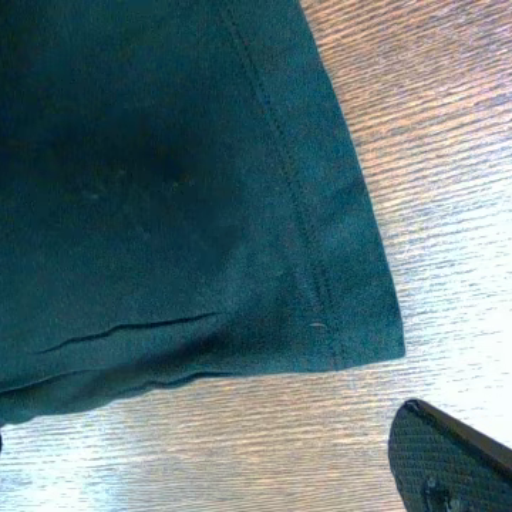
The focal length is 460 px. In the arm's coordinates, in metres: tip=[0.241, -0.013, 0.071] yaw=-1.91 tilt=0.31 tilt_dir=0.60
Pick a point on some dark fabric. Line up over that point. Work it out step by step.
Dark fabric: pixel (59, 226)
Spot straight below the gripper: (248, 296)
Error right in the image ≈ -0.077 m
Error up in the image ≈ 0.022 m
Image right, in the arm's axes = (cos(yaw), sin(yaw)) = (cos(-1.91), sin(-1.91)) = (-0.333, -0.943)
Image up, in the arm's axes = (-sin(yaw), cos(yaw)) = (0.943, -0.333)
Move = error right × image right + error up × image up = -0.077 × (-0.333, -0.943) + 0.022 × (0.943, -0.333) = (0.046, 0.065) m
Goal = tip + move = (0.241, -0.013) + (0.046, 0.065) = (0.287, 0.052) m
Distance to move = √(0.046² + 0.065²) = 0.080 m
Lined up before the move (within 0.02 m)? 0.080 ≥ 0.02, so no
